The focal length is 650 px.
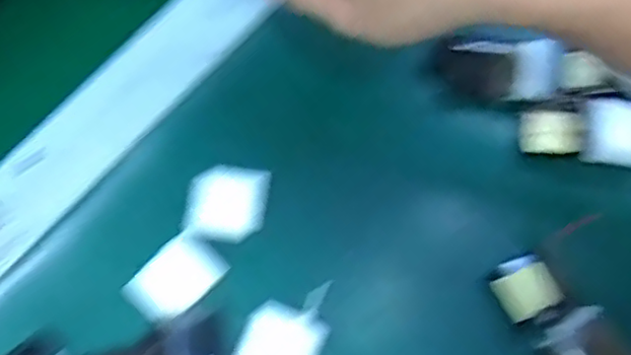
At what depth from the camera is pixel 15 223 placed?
368 mm

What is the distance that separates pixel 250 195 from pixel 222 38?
0.309 ft

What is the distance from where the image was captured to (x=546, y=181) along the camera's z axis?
1.262ft

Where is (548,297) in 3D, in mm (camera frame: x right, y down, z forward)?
(126, 65, 350)

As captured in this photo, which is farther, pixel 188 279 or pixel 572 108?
pixel 572 108

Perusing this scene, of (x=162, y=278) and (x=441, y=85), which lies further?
(x=441, y=85)

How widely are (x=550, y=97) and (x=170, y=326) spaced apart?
251 millimetres

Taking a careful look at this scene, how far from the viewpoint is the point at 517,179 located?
1.273ft

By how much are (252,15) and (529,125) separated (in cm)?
17.6

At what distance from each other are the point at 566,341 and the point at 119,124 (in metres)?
0.28

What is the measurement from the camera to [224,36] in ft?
1.24

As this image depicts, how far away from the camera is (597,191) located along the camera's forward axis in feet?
1.25

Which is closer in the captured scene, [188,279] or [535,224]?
[188,279]

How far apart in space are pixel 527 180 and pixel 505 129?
33 millimetres

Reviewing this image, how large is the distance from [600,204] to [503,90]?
8.7 cm

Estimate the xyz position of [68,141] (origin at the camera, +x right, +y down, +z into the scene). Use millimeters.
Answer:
(-145, -21, 380)

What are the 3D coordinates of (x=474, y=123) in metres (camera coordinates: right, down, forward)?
(0.096, -0.033, 0.390)

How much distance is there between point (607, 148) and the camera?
0.38 meters

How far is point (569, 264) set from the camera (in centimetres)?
38.1

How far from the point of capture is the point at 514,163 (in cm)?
38.8

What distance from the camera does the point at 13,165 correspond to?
0.38 metres
